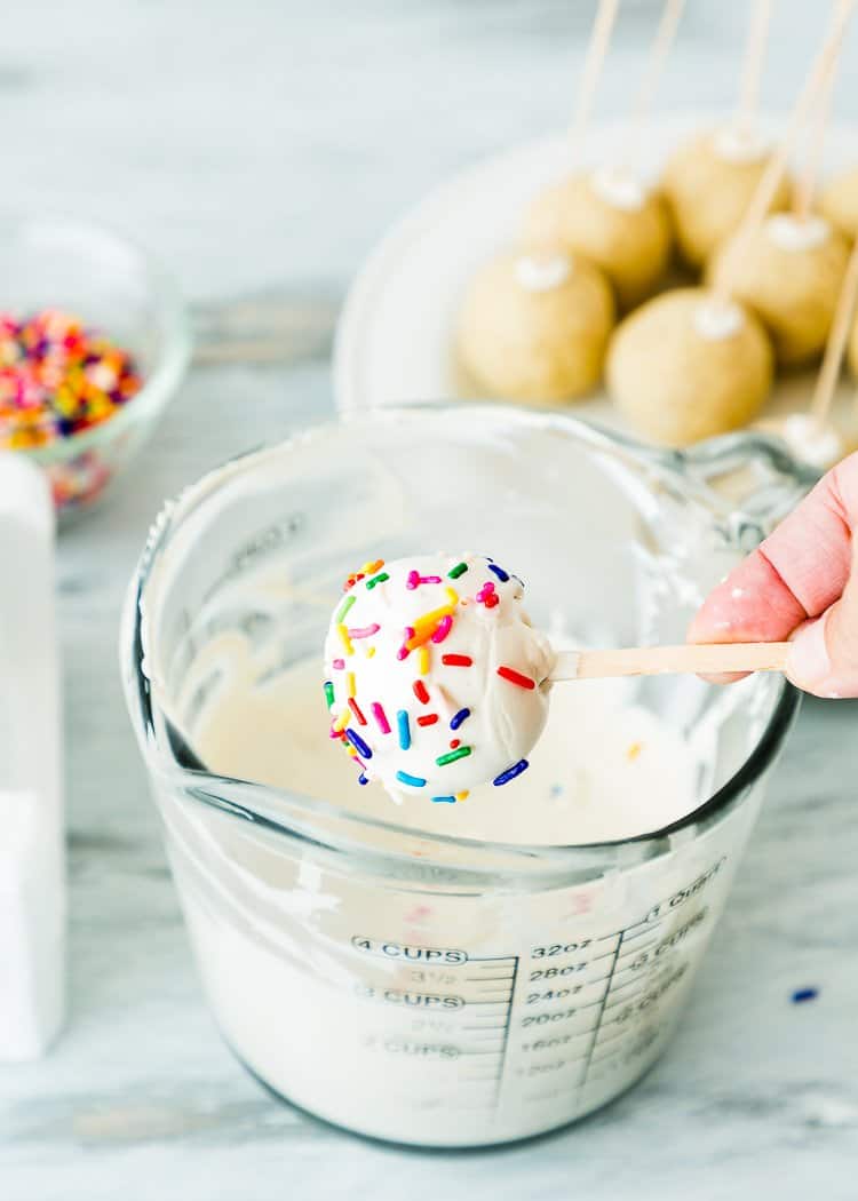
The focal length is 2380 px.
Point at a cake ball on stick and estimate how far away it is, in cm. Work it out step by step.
Pixel: (466, 673)
Endpoints: (325, 683), (783, 658)
Size in the image = √((783 − 325)² + (683 − 658)²) = 459 px
Real size ≈ 9.3 cm
Depth = focal length × real size ÷ size in the image = 2380 × 9.3 ÷ 459 = 48.2 cm
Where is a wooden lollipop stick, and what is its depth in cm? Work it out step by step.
Pixel: (672, 659)
Endpoints: (554, 667), (785, 654)
Size in the image = √((785 − 554)² + (667 − 654)²) = 231 px
Real size ≈ 4.6 cm
Depth = focal length × real size ÷ size in the image = 2380 × 4.6 ÷ 231 = 47.4 cm
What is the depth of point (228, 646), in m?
0.588
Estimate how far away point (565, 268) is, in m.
0.705
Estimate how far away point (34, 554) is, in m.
0.596
